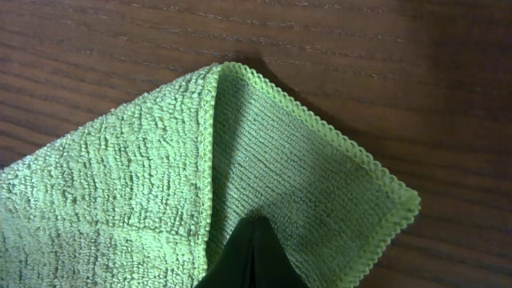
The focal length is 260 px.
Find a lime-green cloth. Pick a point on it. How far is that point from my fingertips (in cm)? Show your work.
Where the fingertips would meet: pixel (253, 238), depth ≈ 9.5 cm
Lime-green cloth: pixel (126, 199), depth ≈ 10.6 cm
Forward = object depth - fingertip depth = 10.6 - 9.5 = 1.1 cm
Right of the fingertips ≈ -5.2 cm
Down from the fingertips ≈ -1.2 cm
Total distance = sqrt(forward^2 + right^2 + down^2) = sqrt(1.1^2 + (-5.2)^2 + (-1.2)^2) = 5.4 cm
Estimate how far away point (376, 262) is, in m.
0.092
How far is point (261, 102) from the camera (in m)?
0.098
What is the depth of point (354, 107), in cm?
9.5
